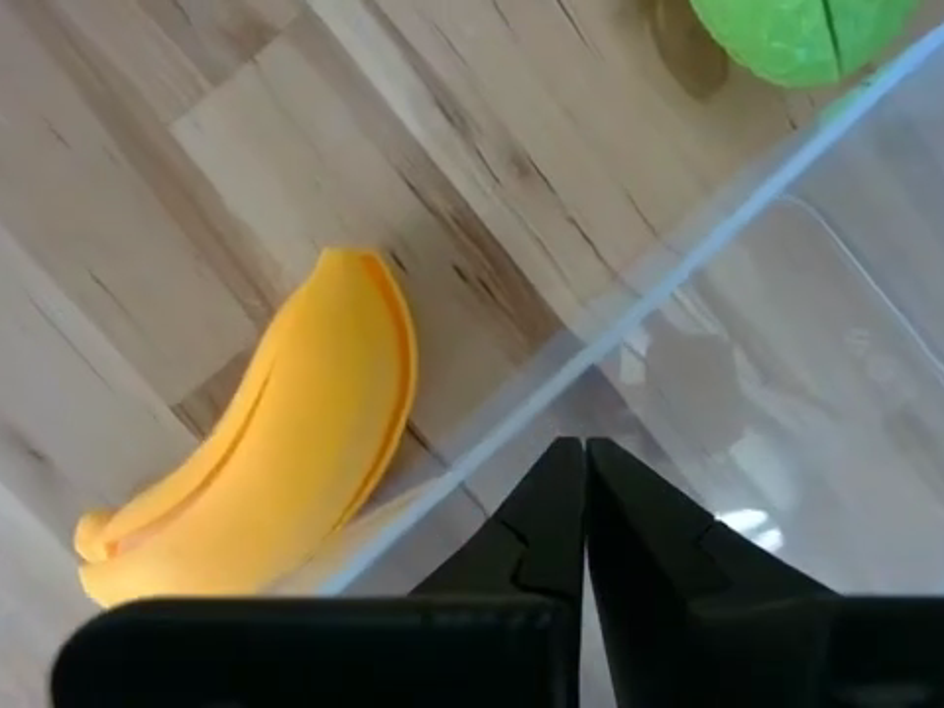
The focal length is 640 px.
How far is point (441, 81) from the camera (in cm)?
15.0
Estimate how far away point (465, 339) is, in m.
0.157
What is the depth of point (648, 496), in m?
0.080
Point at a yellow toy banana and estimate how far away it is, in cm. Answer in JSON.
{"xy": [276, 455], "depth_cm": 13.1}
